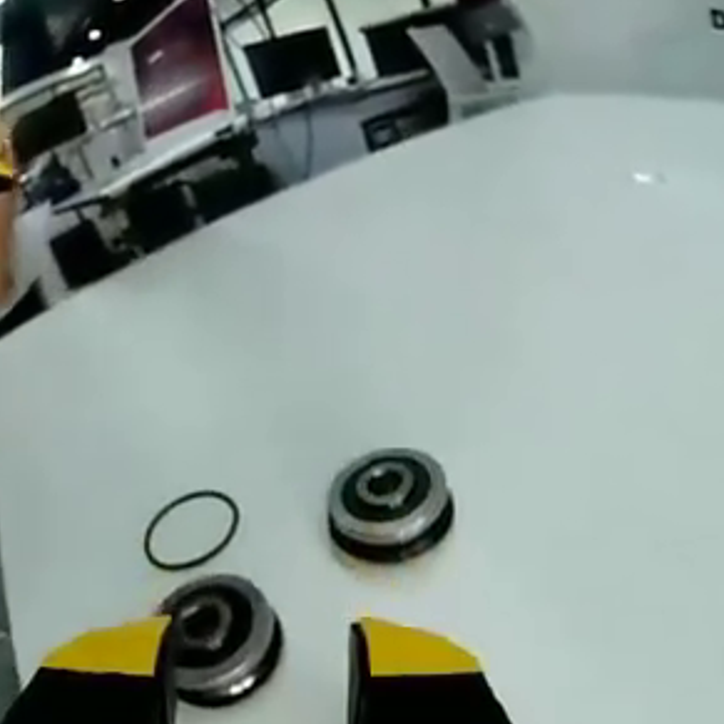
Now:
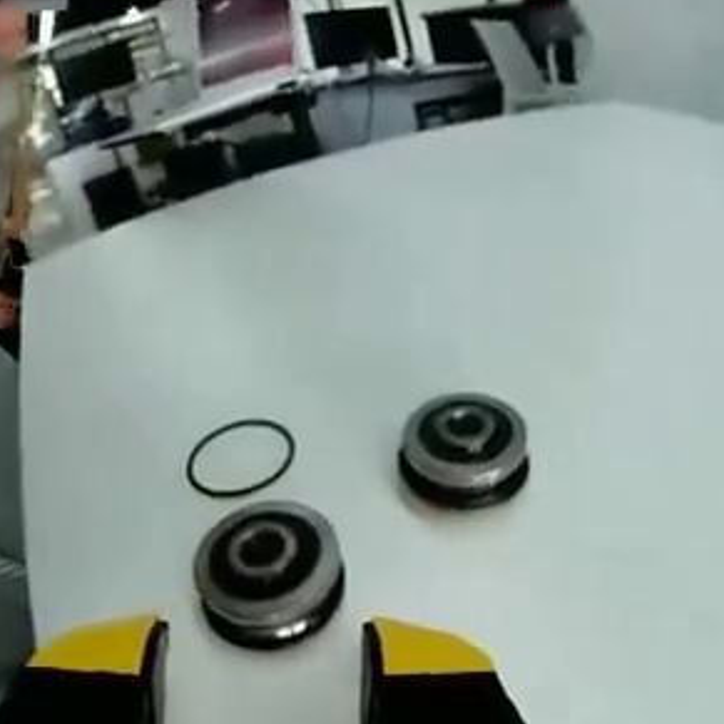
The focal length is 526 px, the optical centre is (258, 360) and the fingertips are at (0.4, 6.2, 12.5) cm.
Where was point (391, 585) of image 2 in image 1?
[331, 638]
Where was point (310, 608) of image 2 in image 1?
[250, 669]
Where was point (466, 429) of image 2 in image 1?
[386, 486]
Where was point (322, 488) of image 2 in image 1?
[262, 554]
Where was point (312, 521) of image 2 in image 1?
[246, 593]
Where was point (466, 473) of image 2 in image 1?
[389, 530]
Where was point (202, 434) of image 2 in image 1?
[158, 508]
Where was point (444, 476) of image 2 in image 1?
[368, 535]
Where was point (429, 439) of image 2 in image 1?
[351, 501]
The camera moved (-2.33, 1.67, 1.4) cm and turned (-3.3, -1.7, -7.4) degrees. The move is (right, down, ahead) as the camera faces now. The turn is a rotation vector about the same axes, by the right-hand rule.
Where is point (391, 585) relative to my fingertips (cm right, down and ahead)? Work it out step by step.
In image 1: (331, 638)
Lens distortion: too large to triangulate
Estimated depth ~ 14.0 cm
Right of the camera ~ 3.9 cm
Down from the camera ~ 6.6 cm
From the fingertips = (right, down, depth) - fingertips = (3.9, 6.6, 14.0) - (0.4, 6.2, 12.5) = (3.5, 0.4, 1.5) cm
Would closing now pinch that exact spot? maybe
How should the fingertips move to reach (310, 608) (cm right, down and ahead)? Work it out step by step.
In image 1: (250, 669)
Lens distortion: too large to triangulate
Estimated depth ~ 12.6 cm
Right of the camera ~ 1.4 cm
Down from the camera ~ 6.5 cm
From the fingertips = (right, down, depth) - fingertips = (1.4, 6.5, 12.6) - (0.4, 6.2, 12.5) = (1.0, 0.3, 0.1) cm
Would closing now pinch that exact spot? yes
